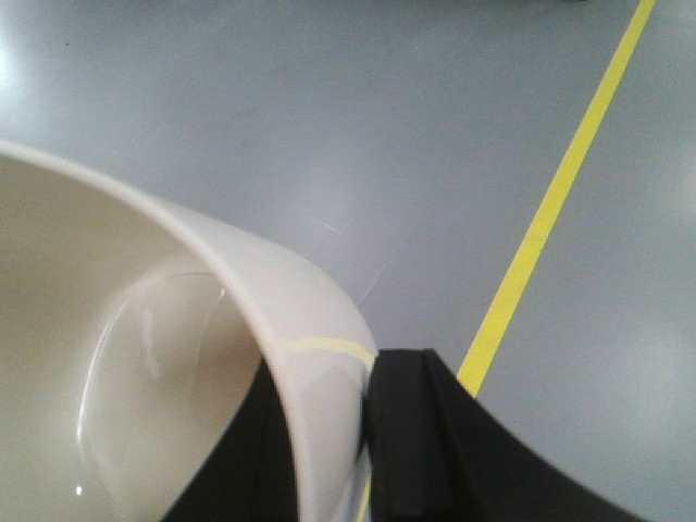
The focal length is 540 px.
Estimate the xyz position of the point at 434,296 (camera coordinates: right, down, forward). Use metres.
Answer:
(0.215, 0.133, 1.297)

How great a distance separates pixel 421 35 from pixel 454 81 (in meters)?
0.32

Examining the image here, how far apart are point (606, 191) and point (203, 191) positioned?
113.0 centimetres

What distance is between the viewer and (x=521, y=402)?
1114 mm

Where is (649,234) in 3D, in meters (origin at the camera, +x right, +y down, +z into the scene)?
(0.765, -0.017, 1.361)

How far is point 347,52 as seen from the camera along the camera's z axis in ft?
6.61

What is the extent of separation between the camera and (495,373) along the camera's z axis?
3.796ft

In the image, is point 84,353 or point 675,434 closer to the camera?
point 84,353

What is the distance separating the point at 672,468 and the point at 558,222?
0.62 meters

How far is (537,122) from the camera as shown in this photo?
1671 millimetres

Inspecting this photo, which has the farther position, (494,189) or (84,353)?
(494,189)

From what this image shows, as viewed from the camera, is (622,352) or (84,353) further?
(622,352)

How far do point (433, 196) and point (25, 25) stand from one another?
6.635 feet

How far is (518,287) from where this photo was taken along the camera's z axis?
1293mm

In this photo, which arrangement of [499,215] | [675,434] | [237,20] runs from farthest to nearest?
[237,20] → [499,215] → [675,434]

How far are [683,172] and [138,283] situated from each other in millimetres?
1657

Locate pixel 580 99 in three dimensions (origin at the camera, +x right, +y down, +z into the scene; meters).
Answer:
(0.747, -0.451, 1.724)

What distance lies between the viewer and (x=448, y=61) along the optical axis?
1923mm

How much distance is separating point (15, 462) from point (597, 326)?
1.25 metres

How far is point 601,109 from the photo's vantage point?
5.535ft

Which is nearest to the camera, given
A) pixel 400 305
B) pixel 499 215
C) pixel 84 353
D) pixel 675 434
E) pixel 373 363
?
pixel 373 363

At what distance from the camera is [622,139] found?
158.9 centimetres

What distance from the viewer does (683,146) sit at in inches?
61.06
